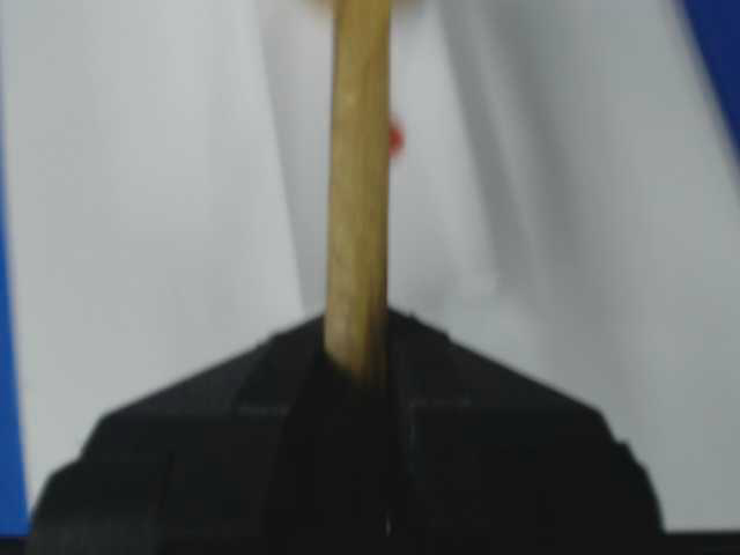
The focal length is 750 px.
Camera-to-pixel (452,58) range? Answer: 24.7 cm
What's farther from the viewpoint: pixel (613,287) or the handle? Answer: Pixel (613,287)
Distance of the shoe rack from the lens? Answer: This photo doesn't show any shoe rack.
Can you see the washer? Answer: No
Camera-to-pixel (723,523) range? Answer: 20.5 cm
